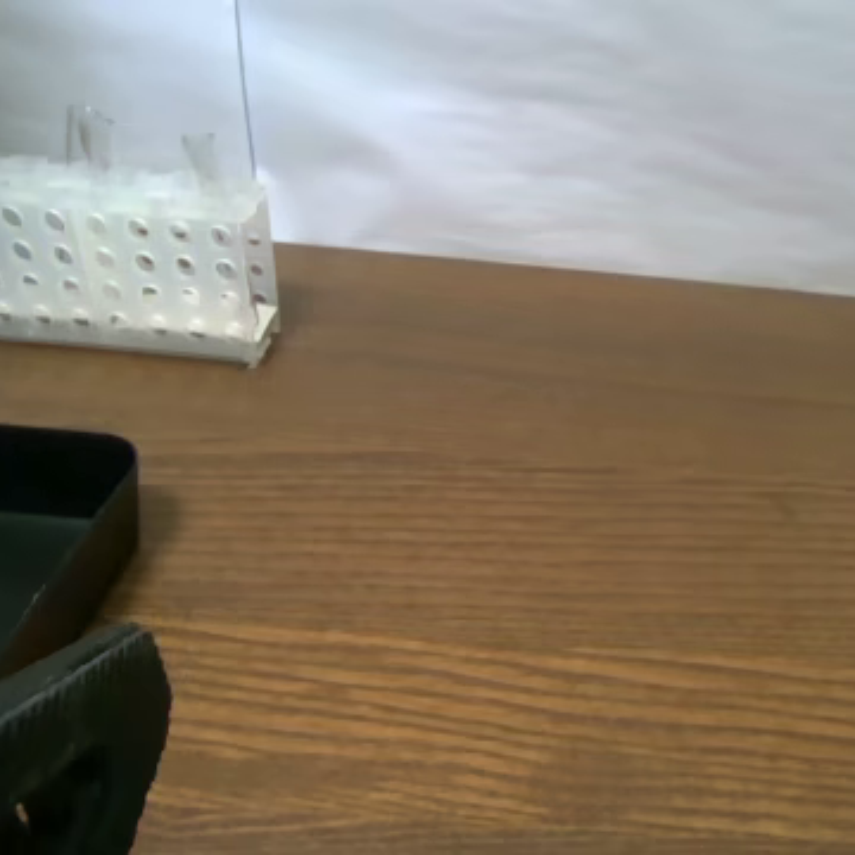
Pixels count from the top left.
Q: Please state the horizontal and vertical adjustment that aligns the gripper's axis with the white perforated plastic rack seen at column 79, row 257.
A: Left: 10.2 inches; down: 1.7 inches
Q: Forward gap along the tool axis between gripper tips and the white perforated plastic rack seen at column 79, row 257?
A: 13.5 inches
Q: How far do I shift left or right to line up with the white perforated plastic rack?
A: Left: 10.2 inches
